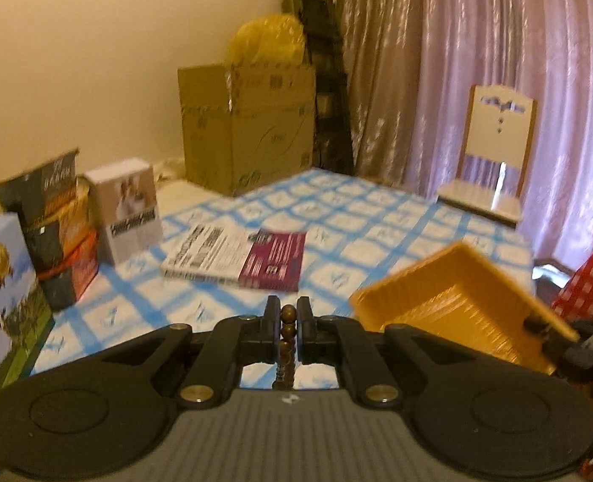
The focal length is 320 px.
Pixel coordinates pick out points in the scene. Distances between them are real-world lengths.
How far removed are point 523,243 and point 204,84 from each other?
1006 mm

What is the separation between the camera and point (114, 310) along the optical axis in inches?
17.83

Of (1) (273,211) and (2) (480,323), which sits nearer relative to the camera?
(2) (480,323)

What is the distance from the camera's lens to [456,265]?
0.46m

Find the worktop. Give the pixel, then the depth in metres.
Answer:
[341, 228], 0.750 metres

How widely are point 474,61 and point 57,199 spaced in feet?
5.92

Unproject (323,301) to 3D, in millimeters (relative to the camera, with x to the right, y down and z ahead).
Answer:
(44, 100, 512)

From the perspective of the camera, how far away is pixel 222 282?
0.54 m

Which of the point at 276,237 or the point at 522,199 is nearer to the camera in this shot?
the point at 276,237

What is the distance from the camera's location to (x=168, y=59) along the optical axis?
1034 mm

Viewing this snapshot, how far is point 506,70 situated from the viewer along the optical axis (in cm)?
114.5

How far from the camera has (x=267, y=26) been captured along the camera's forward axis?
111.6 centimetres

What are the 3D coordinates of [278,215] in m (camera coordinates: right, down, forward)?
(-0.045, -0.064, 0.799)

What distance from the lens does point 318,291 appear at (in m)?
0.54

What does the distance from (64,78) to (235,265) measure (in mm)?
913

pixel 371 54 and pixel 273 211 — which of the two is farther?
pixel 371 54

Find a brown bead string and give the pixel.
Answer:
[287,332]

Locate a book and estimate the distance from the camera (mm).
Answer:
(235,258), 582 mm

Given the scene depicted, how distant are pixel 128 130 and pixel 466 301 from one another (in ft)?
3.91

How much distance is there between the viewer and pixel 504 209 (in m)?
1.12
